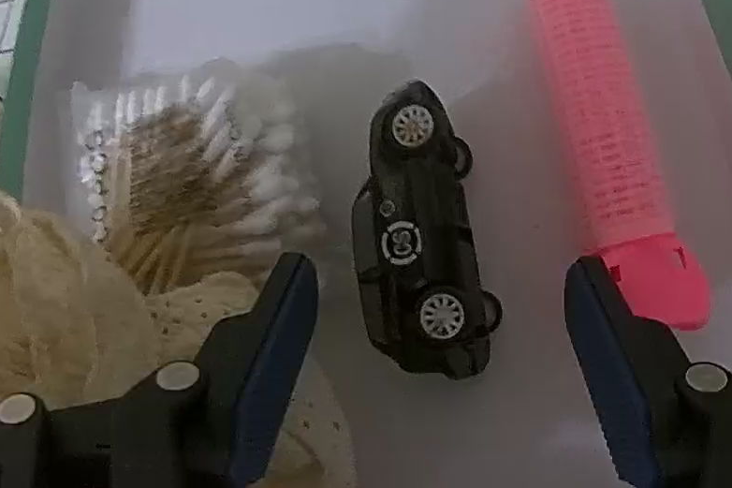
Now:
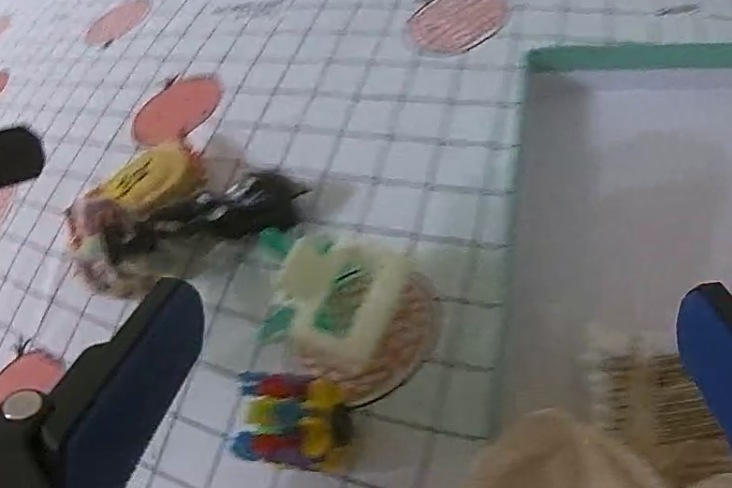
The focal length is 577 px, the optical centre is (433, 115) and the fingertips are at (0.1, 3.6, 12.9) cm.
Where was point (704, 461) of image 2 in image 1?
[209, 253]
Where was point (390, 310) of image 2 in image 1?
out of view
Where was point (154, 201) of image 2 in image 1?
out of view
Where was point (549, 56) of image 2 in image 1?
out of view
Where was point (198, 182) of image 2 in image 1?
out of view
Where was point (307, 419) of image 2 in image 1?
out of view
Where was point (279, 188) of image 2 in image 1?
out of view
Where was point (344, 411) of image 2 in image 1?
out of view
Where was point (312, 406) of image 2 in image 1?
out of view
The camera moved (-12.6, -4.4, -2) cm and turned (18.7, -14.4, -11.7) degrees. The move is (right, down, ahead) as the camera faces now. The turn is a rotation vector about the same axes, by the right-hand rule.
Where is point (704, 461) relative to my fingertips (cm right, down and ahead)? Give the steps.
Same point in image 1: (209, 253)
Lens distortion: too large to triangulate
Depth by eye ≈ 14.8 cm
Right of the camera ≈ 8.8 cm
Down from the camera ≈ 11.3 cm
From the fingertips = (right, down, depth) - fingertips = (8.8, 11.3, 14.8) - (0.1, 3.6, 12.9) = (8.7, 7.7, 1.9) cm
Would closing now pinch that exact spot? no
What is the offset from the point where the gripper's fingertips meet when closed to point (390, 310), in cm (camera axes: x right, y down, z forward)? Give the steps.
Same point in image 1: out of view, so can't triangulate
Depth by eye ≈ 21.4 cm
Right of the camera ≈ -1.7 cm
Down from the camera ≈ 7.5 cm
From the fingertips = (right, down, depth) - fingertips = (-1.7, 7.5, 21.4) - (0.1, 3.6, 12.9) = (-1.8, 3.9, 8.5) cm
Would closing now pinch that exact spot? no
